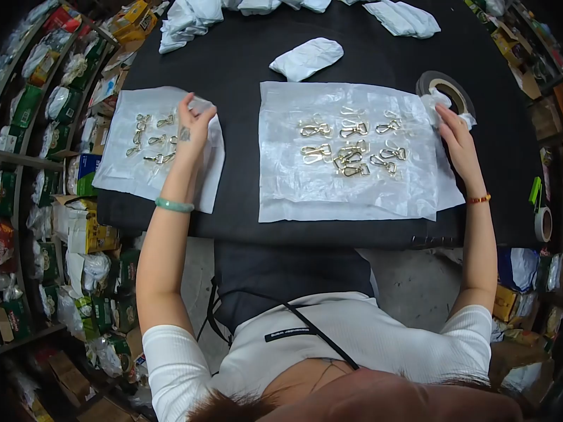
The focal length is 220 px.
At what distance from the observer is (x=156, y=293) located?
0.794 ft

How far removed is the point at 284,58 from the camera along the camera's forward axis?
33.3 centimetres

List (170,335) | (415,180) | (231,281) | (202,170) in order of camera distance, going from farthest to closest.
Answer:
(231,281), (202,170), (415,180), (170,335)

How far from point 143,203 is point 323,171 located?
343 millimetres

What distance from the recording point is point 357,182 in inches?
12.36

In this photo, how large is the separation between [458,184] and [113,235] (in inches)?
52.84

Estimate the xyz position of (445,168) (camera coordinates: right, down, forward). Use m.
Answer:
(0.292, -0.080, 0.299)

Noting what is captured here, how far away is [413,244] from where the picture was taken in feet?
1.028

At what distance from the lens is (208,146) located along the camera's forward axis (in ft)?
1.141

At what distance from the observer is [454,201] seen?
0.257 m

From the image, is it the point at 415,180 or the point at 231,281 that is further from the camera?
the point at 231,281

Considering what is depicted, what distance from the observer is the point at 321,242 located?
340 mm

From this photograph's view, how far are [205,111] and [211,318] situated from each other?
1.329 feet

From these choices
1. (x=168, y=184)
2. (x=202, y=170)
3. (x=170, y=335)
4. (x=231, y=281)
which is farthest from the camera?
(x=231, y=281)

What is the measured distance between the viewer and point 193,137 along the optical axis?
0.890 ft

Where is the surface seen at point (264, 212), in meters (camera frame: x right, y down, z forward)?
(-0.026, 0.002, 0.328)

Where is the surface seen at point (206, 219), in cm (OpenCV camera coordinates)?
(-12.6, 1.4, 35.0)

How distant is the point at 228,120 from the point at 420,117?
0.343 metres

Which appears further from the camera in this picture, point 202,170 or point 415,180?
point 202,170

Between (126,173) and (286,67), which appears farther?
(126,173)

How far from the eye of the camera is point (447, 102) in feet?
0.877

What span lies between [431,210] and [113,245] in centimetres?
129.9

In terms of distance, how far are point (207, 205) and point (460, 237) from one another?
464 millimetres
